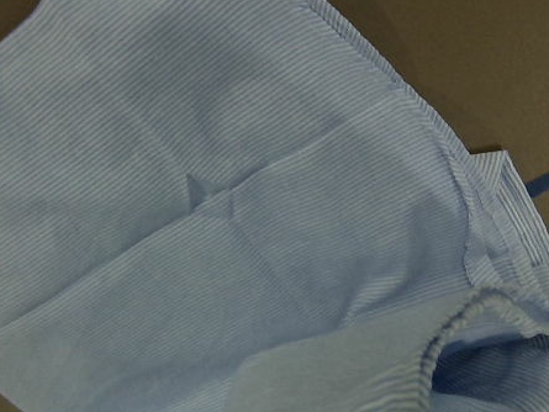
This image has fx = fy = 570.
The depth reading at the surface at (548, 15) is 27.1 cm.
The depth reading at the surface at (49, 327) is 36.2 cm.
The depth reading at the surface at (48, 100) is 29.9 cm.
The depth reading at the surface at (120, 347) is 36.7 cm.
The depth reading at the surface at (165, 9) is 27.0 cm.
